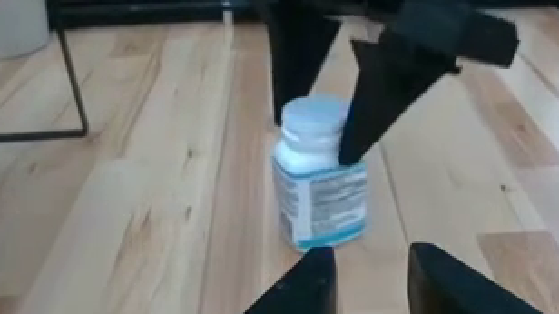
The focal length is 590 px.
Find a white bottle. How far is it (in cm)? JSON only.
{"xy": [320, 189], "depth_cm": 33.7}
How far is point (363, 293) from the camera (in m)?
0.326
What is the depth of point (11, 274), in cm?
34.5
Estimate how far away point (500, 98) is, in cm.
52.6
